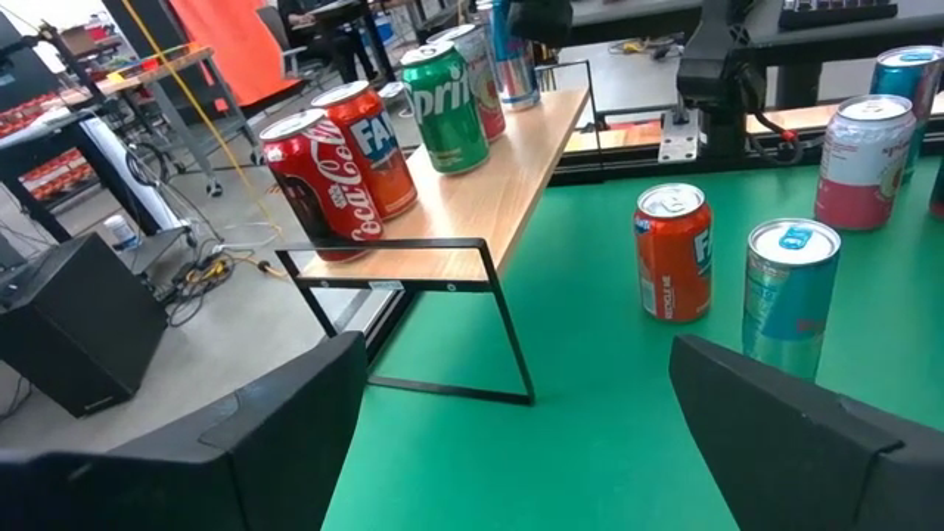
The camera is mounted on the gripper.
[request] Compared with the red cola can at pixel (310, 157), is the blue can at pixel (794, 245) on the right or the left in the picture?
A. right B. left
[reply] A
[request] Which way across the photo must the blue can at pixel (794, 245) be dragged so that it reaches the green soda can at pixel (447, 117)? Pick right or left.
A. right B. left
[reply] B
[request] Does the red cola can at pixel (310, 157) need to move down or up in the image so that it reaches the blue can at pixel (794, 245)?
A. up B. down
[reply] B
[request] Tell me whether the green soda can at pixel (447, 117) needs to go down or up in the image to reach the blue can at pixel (794, 245).
A. up B. down
[reply] B
